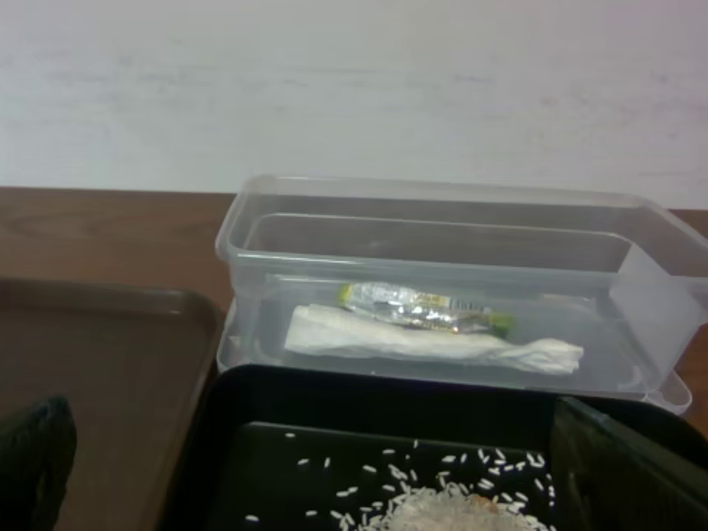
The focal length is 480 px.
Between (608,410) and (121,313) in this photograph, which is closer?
(608,410)

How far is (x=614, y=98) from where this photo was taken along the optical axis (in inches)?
23.13

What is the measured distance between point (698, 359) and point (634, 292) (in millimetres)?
137

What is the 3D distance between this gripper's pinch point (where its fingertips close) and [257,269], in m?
0.20

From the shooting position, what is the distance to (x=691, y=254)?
338 millimetres

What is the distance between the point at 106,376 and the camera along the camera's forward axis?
31.6cm

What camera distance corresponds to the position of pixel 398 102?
22.39 inches

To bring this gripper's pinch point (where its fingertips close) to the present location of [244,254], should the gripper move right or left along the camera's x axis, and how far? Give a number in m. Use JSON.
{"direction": "left", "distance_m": 0.055}

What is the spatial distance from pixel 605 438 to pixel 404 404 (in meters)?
0.22

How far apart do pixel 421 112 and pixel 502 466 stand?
0.41m

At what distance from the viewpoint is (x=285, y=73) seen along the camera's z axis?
0.54 metres

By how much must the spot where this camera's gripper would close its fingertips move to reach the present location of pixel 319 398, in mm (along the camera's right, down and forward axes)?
(-11, 47, 197)

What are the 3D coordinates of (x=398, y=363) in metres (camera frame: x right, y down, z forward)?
(0.030, 0.068, 0.335)

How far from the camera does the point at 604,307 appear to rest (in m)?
0.33

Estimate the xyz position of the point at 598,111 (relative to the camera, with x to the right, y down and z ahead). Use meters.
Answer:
(0.286, -0.182, 0.594)

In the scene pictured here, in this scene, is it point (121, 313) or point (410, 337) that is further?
point (121, 313)

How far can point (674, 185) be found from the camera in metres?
0.65

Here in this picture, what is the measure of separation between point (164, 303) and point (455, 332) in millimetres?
233

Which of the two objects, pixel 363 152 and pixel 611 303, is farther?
pixel 363 152

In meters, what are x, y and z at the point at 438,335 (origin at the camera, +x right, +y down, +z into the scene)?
(0.059, 0.050, 0.350)

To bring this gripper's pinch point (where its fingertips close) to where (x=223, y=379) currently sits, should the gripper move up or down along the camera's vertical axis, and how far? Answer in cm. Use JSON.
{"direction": "down", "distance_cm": 3.4}

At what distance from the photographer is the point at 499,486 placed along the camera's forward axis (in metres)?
0.28

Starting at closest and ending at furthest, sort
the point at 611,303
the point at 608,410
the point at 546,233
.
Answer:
the point at 608,410, the point at 611,303, the point at 546,233

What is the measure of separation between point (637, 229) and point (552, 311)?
119 millimetres

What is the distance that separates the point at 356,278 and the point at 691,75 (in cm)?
52.5

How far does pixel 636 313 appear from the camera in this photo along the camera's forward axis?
33.9 cm

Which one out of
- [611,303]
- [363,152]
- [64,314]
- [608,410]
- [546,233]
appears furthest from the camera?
[363,152]
